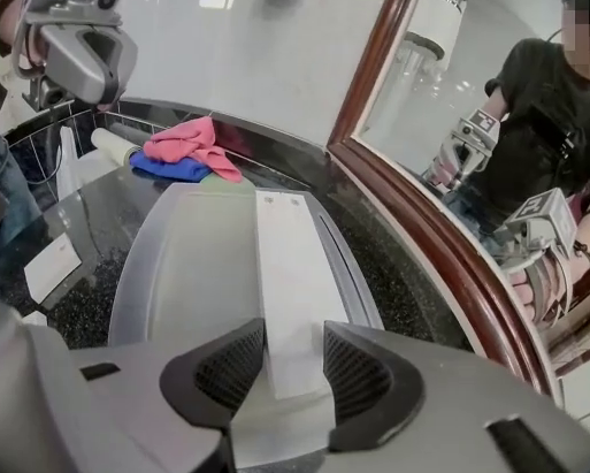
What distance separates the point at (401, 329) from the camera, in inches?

About 5 inches.

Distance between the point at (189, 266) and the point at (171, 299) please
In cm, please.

They're about 3 centimetres apart.

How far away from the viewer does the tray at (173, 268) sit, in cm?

It's 12 centimetres away.

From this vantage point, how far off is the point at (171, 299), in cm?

About 11 centimetres from the camera.

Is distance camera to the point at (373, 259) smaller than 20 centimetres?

yep

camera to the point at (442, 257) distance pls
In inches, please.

4 inches, roughly.

